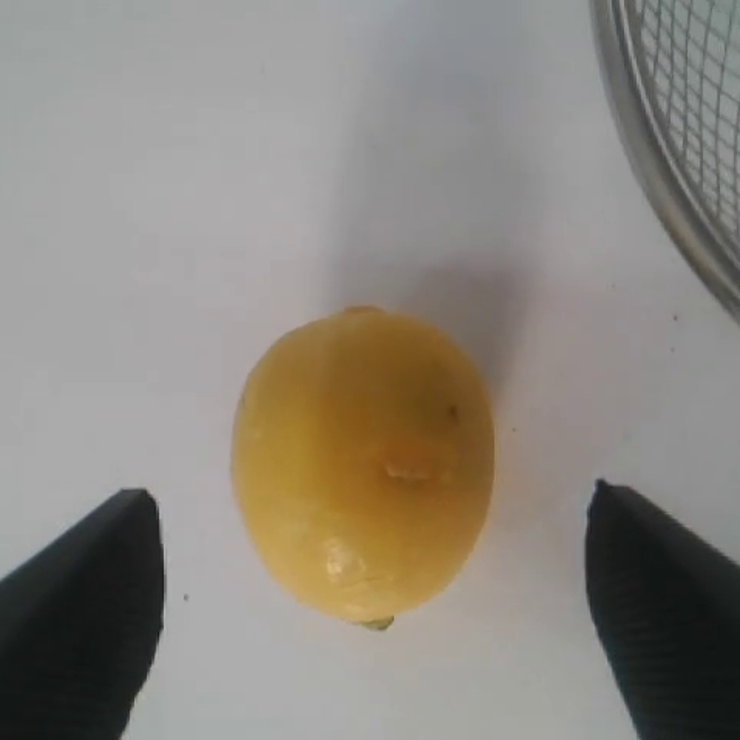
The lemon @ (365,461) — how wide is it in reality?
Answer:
59 mm
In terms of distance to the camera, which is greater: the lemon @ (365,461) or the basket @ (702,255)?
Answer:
the lemon
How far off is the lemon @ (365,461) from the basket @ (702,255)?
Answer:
71 mm
